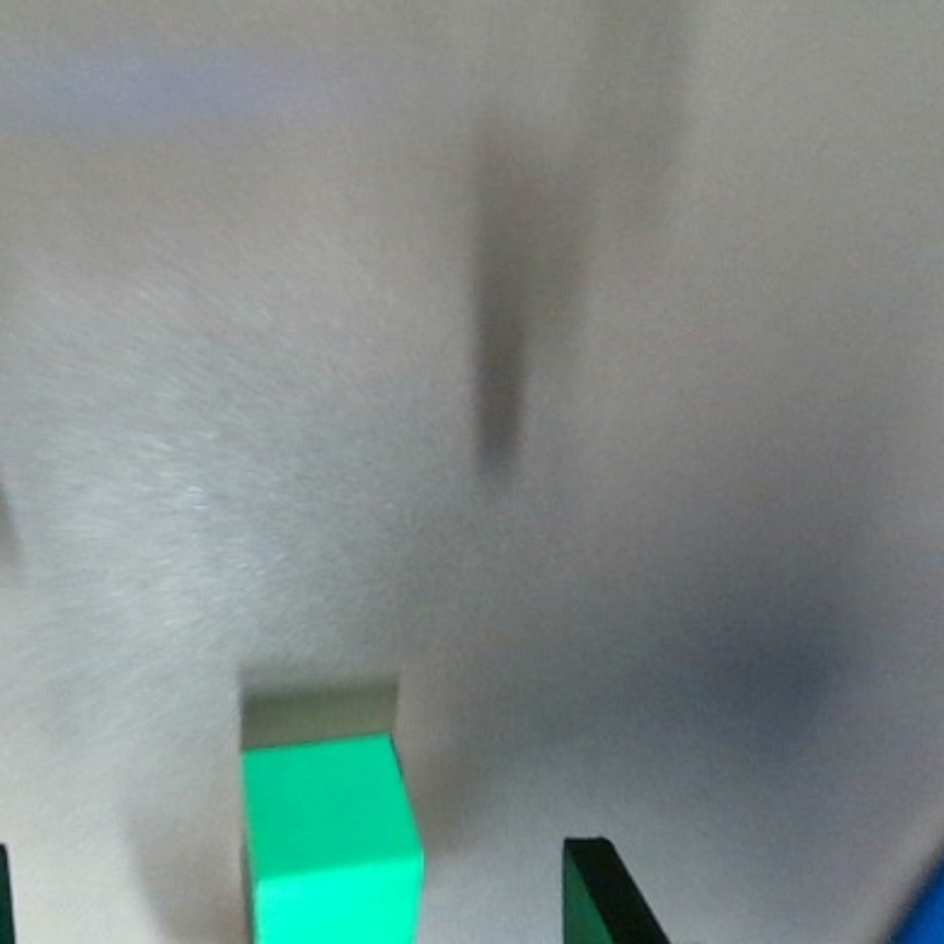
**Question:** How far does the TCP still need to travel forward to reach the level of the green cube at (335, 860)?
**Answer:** 2.8 centimetres.

